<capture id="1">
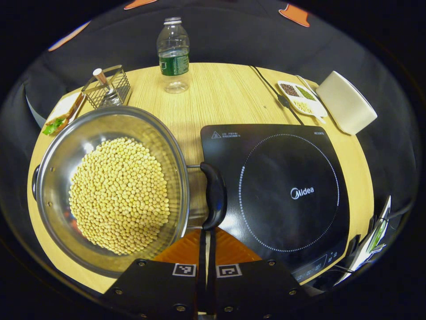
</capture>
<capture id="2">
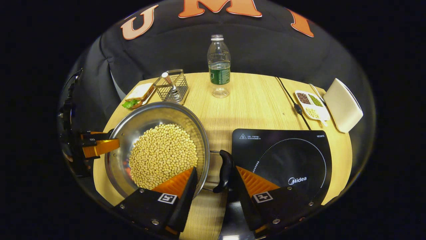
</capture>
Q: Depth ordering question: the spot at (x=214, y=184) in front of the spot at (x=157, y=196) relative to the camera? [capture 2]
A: no
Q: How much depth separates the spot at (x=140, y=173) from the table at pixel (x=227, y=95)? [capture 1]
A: 11.3 cm
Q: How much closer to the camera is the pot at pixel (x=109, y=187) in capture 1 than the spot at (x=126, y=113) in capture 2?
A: 18.8 cm
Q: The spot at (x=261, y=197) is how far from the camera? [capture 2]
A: 6.3 cm
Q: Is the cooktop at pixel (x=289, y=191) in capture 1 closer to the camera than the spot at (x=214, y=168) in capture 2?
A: yes
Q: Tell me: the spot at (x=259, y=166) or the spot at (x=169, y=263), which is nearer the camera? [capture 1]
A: the spot at (x=169, y=263)
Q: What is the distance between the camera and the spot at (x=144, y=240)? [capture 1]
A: 13.9 cm
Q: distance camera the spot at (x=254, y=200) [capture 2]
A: 6.1 cm
